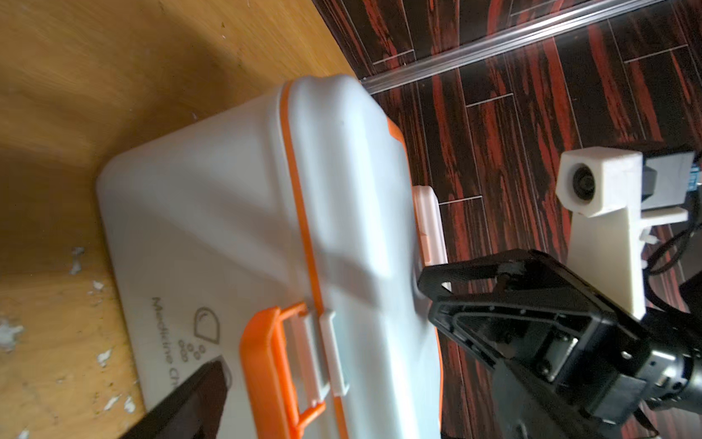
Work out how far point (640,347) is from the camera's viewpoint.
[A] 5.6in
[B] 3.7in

A

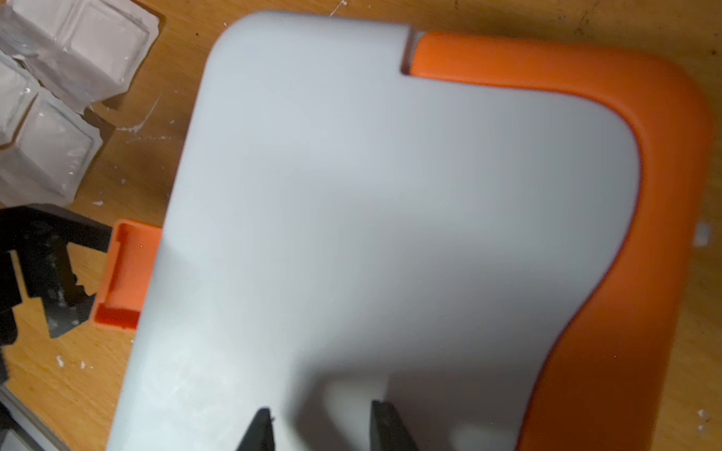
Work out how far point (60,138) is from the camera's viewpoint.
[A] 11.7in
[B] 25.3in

A

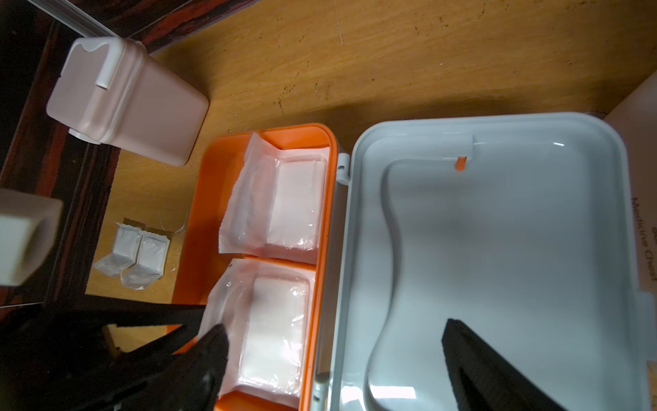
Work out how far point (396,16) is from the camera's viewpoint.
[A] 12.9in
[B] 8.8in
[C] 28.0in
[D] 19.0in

A

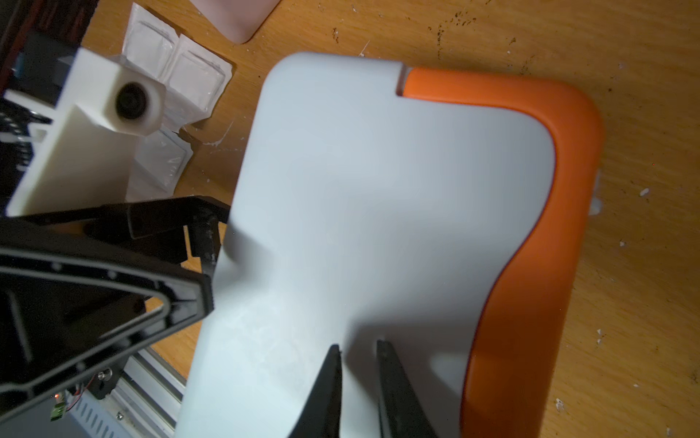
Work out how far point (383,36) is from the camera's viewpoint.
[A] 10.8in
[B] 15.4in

A

